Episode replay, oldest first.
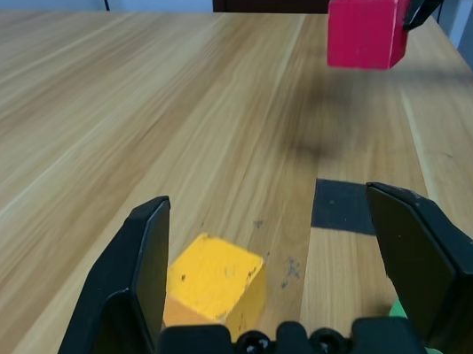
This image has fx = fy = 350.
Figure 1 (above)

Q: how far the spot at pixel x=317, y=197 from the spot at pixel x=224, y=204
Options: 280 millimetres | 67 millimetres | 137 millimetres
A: 67 millimetres
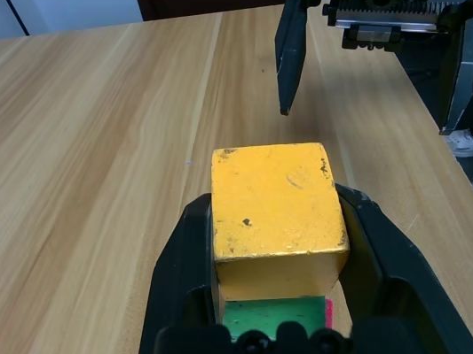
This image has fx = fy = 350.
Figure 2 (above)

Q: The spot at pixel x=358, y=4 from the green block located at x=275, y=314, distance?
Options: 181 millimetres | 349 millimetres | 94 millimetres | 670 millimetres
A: 181 millimetres
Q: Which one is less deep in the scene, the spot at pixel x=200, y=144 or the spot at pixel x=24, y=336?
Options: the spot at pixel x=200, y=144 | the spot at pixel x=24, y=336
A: the spot at pixel x=24, y=336
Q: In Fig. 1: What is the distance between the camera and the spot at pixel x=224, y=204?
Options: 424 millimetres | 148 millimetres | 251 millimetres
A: 251 millimetres
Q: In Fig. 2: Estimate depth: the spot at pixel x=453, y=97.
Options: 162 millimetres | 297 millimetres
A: 162 millimetres
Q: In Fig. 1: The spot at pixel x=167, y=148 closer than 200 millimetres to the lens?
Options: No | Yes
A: No
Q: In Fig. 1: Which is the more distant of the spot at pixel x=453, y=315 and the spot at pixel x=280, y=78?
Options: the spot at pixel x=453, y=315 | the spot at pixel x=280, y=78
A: the spot at pixel x=280, y=78
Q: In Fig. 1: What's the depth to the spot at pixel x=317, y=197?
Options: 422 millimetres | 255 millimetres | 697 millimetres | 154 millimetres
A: 255 millimetres
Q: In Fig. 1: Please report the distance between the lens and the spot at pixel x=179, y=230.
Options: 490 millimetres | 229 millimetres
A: 229 millimetres
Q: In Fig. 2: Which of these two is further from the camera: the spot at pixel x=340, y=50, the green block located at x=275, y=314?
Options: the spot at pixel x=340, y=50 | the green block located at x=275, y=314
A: the spot at pixel x=340, y=50
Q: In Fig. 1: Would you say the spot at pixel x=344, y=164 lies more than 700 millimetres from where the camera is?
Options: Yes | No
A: No
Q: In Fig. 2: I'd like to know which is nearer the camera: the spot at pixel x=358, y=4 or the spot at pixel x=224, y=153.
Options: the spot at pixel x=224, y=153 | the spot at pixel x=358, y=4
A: the spot at pixel x=224, y=153
